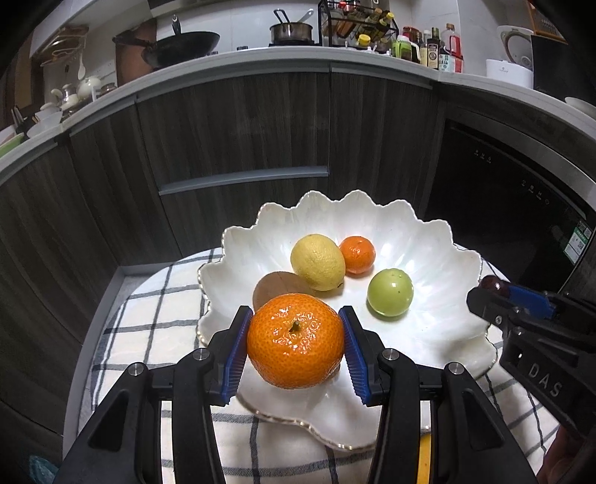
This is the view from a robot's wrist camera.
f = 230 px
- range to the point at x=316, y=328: 9.2 cm
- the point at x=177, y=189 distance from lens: 68.5 cm
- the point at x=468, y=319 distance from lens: 17.3 cm
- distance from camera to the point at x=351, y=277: 26.8 cm
